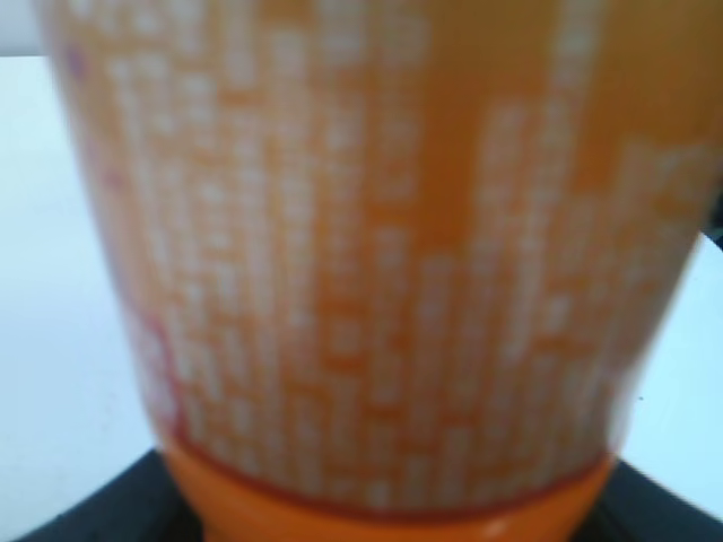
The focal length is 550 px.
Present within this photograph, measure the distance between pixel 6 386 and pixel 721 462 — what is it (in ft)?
0.809

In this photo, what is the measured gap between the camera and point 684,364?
0.226m

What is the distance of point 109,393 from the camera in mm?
189

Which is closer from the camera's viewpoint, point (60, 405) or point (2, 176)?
point (60, 405)

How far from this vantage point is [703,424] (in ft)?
0.664

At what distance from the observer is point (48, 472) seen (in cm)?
16.8

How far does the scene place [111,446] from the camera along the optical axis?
173 millimetres

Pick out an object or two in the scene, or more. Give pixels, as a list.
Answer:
- blurred label (385,260)

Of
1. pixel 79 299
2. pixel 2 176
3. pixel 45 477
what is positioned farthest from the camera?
pixel 2 176

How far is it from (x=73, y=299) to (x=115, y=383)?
5.5 centimetres

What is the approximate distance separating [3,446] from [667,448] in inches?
8.57

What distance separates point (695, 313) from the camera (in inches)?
9.84

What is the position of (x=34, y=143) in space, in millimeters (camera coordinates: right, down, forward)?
(-208, -69, 357)

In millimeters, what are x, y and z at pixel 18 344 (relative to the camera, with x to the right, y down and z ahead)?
(-130, 35, 212)

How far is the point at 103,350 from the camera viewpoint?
0.204 meters

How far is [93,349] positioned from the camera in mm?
205

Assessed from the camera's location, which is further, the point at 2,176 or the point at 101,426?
the point at 2,176

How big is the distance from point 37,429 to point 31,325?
5.5 centimetres
